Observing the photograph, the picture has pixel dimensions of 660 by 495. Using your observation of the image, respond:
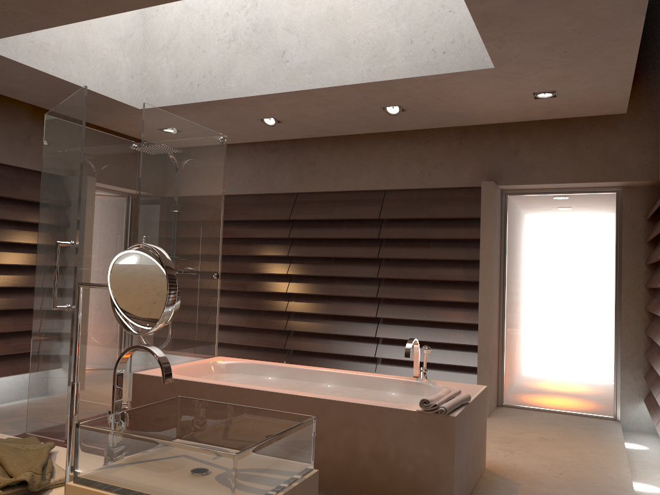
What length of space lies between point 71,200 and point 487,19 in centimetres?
256

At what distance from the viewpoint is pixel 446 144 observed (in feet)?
17.5

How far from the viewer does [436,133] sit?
538cm

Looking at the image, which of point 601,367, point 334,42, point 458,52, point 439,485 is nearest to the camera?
point 439,485

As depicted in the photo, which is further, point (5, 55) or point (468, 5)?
point (5, 55)

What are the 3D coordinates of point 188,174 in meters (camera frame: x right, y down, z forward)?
(-1.00, -0.52, 4.03)

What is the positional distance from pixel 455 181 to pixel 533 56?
1.93m

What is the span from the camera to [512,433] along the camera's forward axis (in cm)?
433

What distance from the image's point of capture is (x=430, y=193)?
5.44m

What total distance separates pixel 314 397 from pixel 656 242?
3.44 metres

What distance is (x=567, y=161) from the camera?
16.0ft

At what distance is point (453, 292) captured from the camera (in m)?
5.19

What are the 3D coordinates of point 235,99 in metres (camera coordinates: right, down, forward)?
(-0.74, -1.16, 4.49)

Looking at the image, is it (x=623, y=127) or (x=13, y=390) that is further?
(x=13, y=390)

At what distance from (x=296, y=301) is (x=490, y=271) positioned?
201 cm

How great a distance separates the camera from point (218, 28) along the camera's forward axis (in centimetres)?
456

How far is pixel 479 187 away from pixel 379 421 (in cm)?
301

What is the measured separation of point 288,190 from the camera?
6013 millimetres

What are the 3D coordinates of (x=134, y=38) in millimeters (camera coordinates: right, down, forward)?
(-1639, -1747, 4789)

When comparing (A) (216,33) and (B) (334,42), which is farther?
(A) (216,33)

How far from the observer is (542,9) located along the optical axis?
9.32ft

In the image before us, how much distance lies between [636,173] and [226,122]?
3.52 meters

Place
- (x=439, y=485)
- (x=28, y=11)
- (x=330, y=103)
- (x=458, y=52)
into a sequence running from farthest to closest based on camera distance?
(x=330, y=103) > (x=458, y=52) > (x=28, y=11) > (x=439, y=485)
